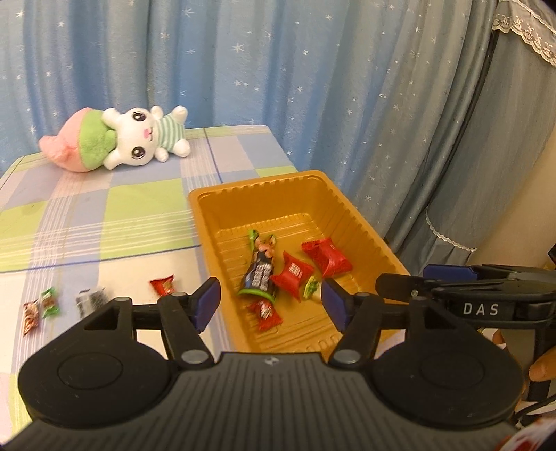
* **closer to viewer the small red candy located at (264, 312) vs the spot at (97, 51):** The small red candy located at (264, 312)
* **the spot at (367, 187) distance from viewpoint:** 122 cm
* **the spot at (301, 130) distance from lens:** 89 cm
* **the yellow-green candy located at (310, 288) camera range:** 32 cm
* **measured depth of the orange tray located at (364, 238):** 33 cm
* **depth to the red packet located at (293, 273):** 31 cm
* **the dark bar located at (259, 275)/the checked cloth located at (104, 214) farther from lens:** The checked cloth
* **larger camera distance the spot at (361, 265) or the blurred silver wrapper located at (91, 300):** The spot at (361, 265)
